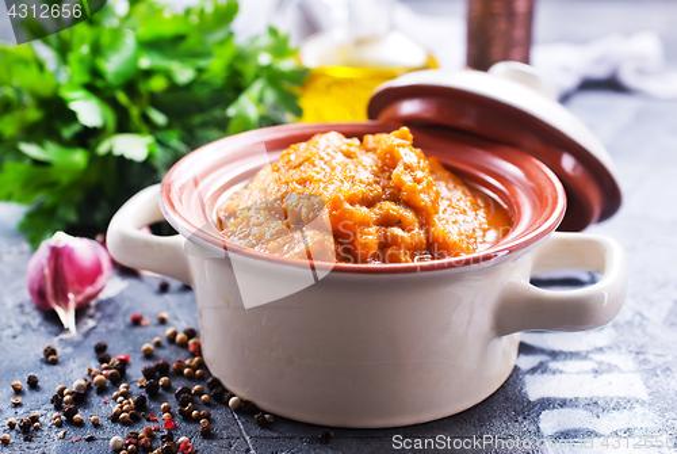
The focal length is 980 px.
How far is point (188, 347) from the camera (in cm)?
30.5
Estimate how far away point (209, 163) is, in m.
0.306
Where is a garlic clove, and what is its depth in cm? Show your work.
Pixel: (68, 275)
Endpoints: (46, 309), (90, 240)
Apparent size = sqrt((90 - 46)**2 + (309 - 240)**2) = 82 px
Real size ~ 2.6 cm
Distance = focal length * real size / apparent size = 980 * 2.6 / 82 = 31.1 cm
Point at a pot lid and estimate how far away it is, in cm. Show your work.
Pixel: (512, 124)
Endpoints: (404, 75), (618, 180)
Apparent size = sqrt((618 - 404)**2 + (180 - 75)**2) = 238 px
Real size ~ 7.5 cm
Distance = focal length * real size / apparent size = 980 * 7.5 / 238 = 30.9 cm
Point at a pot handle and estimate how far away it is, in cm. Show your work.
Pixel: (565, 302)
Endpoints: (496, 323), (624, 256)
Apparent size = sqrt((624 - 496)**2 + (323 - 256)**2) = 144 px
Real size ~ 3.9 cm
Distance = focal length * real size / apparent size = 980 * 3.9 / 144 = 26.5 cm
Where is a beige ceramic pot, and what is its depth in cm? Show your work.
Pixel: (371, 305)
Endpoints: (111, 252), (623, 293)
Apparent size = sqrt((623 - 111)**2 + (293 - 252)**2) = 514 px
Real size ~ 13.9 cm
Distance = focal length * real size / apparent size = 980 * 13.9 / 514 = 26.5 cm
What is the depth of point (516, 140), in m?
0.308
